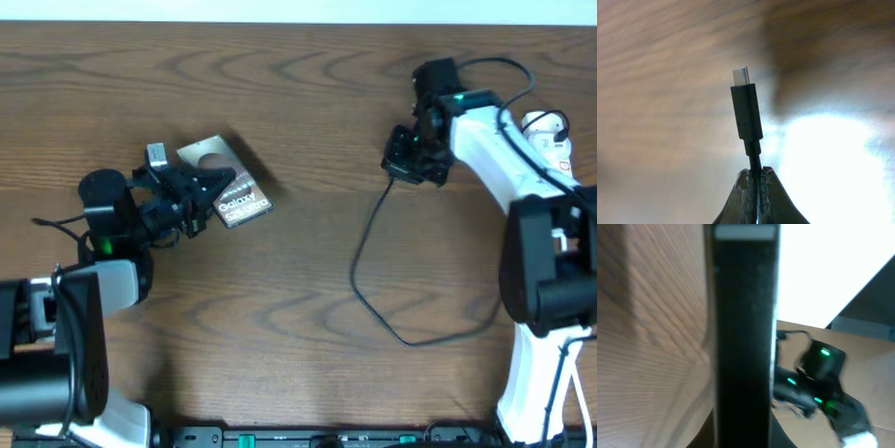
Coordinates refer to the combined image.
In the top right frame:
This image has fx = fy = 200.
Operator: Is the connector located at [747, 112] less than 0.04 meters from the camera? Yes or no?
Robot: no
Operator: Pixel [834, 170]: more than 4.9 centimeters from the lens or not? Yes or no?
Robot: yes
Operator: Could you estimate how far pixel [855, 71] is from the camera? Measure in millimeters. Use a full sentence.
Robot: The z-distance from the camera to pixel [855, 71] is 94 millimeters.
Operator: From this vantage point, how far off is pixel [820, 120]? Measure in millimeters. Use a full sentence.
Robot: The range from the camera to pixel [820, 120] is 110 millimeters.
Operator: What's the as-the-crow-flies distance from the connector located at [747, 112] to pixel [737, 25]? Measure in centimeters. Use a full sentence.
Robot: distance from the connector located at [747, 112] to pixel [737, 25] is roughly 4.8 centimeters
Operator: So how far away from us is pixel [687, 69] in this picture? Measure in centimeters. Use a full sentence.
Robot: Looking through the camera, pixel [687, 69] is about 12.4 centimeters away.
